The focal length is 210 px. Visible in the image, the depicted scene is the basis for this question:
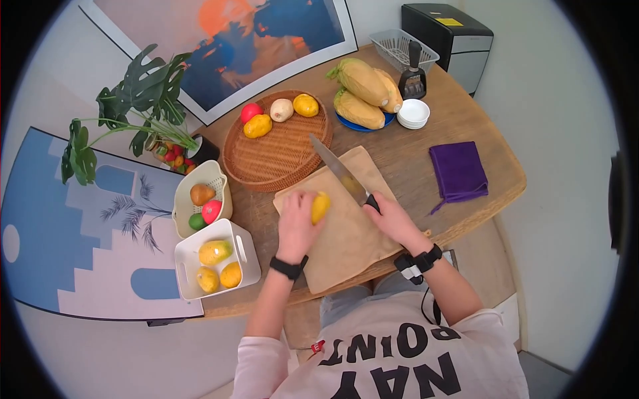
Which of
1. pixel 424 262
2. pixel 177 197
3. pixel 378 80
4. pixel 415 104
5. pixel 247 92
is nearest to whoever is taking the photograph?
pixel 424 262

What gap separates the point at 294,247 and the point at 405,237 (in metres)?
0.21

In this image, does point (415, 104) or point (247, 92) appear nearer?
point (415, 104)

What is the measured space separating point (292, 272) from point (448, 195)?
39.5 cm

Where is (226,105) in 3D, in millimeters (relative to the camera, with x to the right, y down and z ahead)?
(-356, -402, 724)

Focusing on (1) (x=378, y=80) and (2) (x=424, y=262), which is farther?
(1) (x=378, y=80)

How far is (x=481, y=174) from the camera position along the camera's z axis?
0.38m

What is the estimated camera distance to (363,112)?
46.3 cm

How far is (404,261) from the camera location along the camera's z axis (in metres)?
0.36

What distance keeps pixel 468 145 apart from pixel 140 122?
1.00 meters

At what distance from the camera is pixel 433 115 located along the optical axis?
0.49 m

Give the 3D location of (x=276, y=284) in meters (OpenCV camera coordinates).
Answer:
(-0.068, 0.153, 0.356)

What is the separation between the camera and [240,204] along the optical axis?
1.912 ft

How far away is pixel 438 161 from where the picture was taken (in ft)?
1.43

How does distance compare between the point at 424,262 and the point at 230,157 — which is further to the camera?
the point at 230,157

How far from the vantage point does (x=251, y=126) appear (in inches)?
22.49

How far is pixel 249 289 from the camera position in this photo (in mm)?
496

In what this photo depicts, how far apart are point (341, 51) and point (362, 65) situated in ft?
1.18

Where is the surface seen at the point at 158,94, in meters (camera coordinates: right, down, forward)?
(-0.312, -0.218, 0.283)

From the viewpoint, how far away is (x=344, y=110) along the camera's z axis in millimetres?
494

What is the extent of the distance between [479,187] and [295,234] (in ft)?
1.48

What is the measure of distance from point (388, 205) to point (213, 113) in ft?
2.48

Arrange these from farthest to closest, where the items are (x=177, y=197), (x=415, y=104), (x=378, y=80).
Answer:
(x=177, y=197) > (x=415, y=104) > (x=378, y=80)
